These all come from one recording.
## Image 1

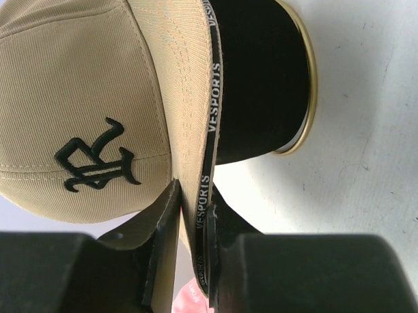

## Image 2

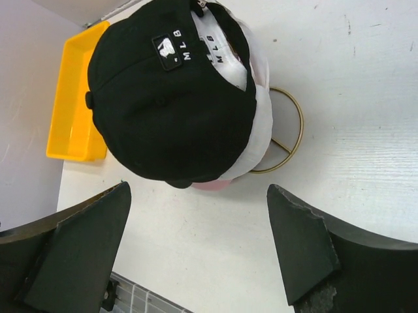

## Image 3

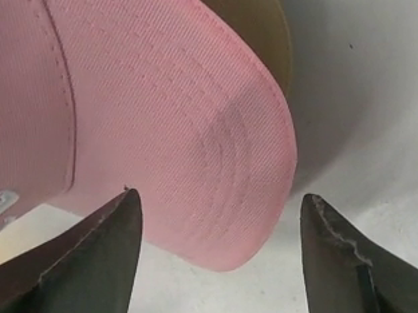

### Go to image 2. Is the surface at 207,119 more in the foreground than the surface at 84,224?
No.

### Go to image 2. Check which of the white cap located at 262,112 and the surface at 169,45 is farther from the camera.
The white cap located at 262,112.

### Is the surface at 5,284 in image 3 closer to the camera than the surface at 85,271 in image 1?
No.

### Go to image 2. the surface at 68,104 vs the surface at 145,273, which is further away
The surface at 68,104.

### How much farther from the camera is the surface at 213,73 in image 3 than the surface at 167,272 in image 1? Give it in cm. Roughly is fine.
8 centimeters.

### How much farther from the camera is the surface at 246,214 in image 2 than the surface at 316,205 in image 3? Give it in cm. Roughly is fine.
29 centimeters.

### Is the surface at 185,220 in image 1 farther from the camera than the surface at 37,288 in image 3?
Yes.

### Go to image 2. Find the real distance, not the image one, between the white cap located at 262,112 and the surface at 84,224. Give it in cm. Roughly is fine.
About 19 centimeters.

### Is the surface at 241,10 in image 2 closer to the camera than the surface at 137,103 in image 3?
No.

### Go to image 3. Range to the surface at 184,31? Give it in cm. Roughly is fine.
About 16 centimeters.

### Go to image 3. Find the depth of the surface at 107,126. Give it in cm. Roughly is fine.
About 18 centimeters.

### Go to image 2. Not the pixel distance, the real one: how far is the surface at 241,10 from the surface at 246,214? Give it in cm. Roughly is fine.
About 38 centimeters.

